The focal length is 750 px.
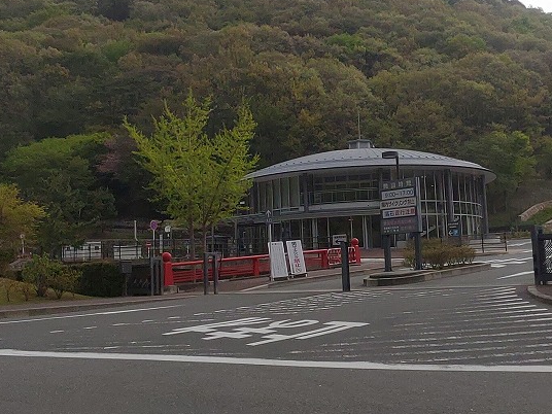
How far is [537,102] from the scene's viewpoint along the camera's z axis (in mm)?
72386

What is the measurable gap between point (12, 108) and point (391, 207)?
58083 millimetres

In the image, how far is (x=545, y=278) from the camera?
51.0 feet

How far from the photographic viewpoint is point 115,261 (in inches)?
958

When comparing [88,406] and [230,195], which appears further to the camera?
[230,195]

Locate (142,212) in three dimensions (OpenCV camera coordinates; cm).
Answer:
(-1266, 50, 7484)

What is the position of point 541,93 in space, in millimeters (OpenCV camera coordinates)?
(27225, -11701, 73564)

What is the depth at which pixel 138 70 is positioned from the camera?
74.4 meters

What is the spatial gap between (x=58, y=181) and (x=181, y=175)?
27249 mm

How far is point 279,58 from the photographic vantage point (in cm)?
7256

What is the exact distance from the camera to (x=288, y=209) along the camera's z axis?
52575 millimetres

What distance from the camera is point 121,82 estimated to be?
7493cm

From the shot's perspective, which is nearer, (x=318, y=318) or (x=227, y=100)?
(x=318, y=318)

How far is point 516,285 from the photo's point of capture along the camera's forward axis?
17.7 m

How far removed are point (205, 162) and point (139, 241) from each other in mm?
16193

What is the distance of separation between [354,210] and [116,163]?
1035 inches

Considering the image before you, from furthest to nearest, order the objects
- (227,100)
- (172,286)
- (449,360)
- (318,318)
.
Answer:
(227,100) → (172,286) → (318,318) → (449,360)

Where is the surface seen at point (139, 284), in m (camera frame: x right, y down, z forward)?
(-4.13, 2.39, 23.96)

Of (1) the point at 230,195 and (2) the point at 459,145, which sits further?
(2) the point at 459,145

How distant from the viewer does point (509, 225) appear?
67.3m

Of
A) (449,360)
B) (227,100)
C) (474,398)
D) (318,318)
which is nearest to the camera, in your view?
(474,398)

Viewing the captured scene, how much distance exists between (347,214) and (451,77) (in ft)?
90.0

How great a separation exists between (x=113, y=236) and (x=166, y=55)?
23.5m
